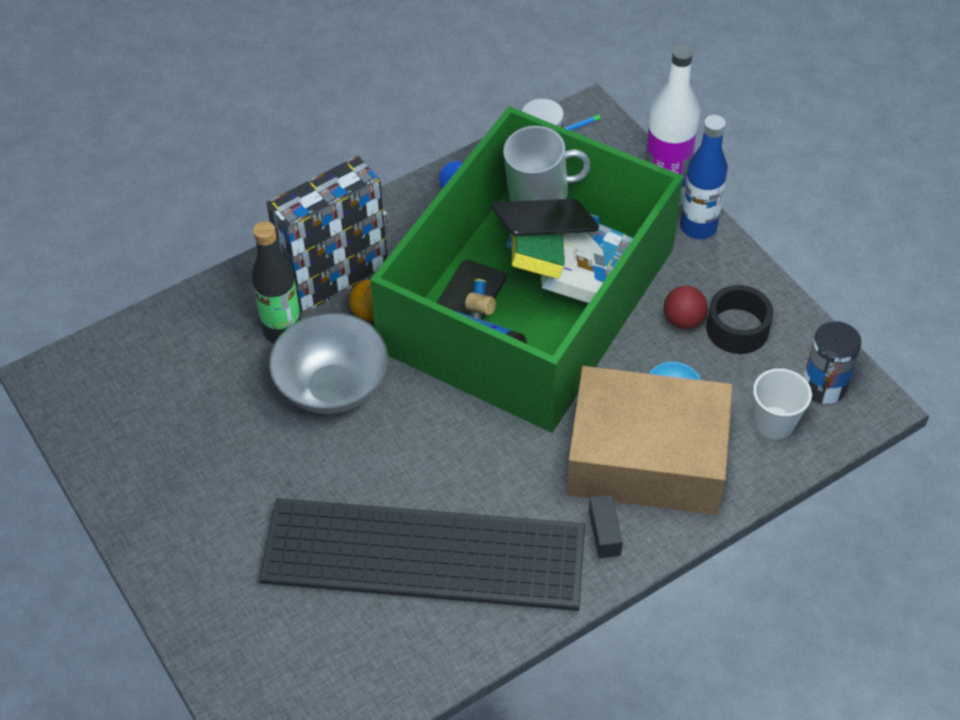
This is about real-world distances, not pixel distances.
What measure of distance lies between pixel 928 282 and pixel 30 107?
226.6 centimetres

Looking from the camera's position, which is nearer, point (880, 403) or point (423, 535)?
point (423, 535)

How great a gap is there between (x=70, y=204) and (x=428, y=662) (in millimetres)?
2095

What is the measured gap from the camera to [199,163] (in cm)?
380.7

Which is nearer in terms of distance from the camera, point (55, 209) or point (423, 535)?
point (423, 535)

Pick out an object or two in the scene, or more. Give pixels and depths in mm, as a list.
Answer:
- mug (539,156): 2376 mm

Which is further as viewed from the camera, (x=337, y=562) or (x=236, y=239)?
(x=236, y=239)

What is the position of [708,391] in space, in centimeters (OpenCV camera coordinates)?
(32.0, 4.4, 215.5)

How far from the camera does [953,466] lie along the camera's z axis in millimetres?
3266

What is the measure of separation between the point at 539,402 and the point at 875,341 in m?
1.51

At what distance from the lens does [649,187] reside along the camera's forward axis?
2.34m

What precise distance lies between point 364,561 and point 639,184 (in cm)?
72.0

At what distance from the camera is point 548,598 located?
80.96 inches

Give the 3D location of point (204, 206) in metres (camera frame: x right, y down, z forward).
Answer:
(-0.667, -0.372, 3.723)

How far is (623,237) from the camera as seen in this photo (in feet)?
7.73

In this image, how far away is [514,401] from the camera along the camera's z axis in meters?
2.22

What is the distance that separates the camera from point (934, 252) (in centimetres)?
361.5

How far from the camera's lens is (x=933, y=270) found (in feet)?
11.76
